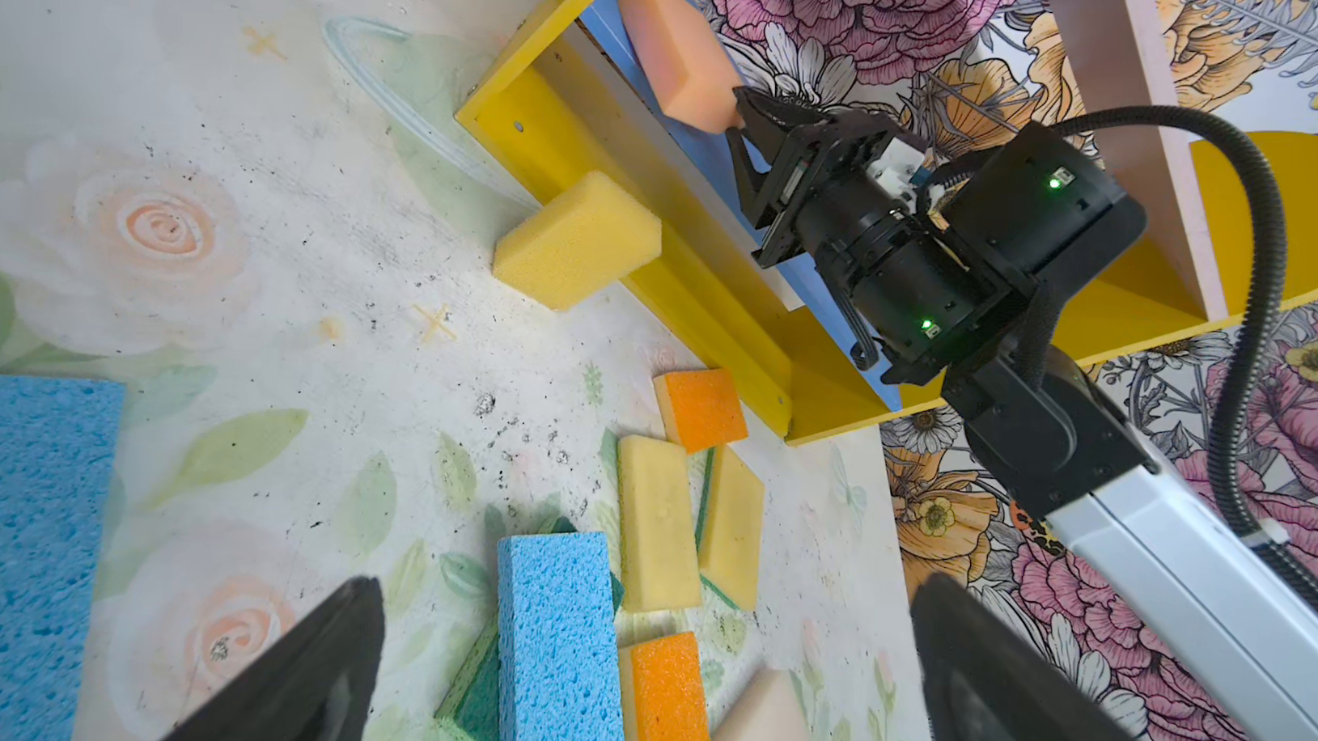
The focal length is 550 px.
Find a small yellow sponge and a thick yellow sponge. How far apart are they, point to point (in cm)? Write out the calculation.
Small yellow sponge: pixel (593, 234), depth ≈ 36.4 cm
Thick yellow sponge: pixel (652, 463), depth ≈ 43.9 cm
Gap across the image ≈ 16.9 cm
Depth gap = 43.9 - 36.4 = 7.5 cm
Straight-line distance = sqrt(gap across the image^2 + depth gap^2) = sqrt(16.9^2 + 7.5^2) = 18.5 cm
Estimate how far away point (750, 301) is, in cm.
70.5
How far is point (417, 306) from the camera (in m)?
0.34
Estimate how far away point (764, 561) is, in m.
0.55
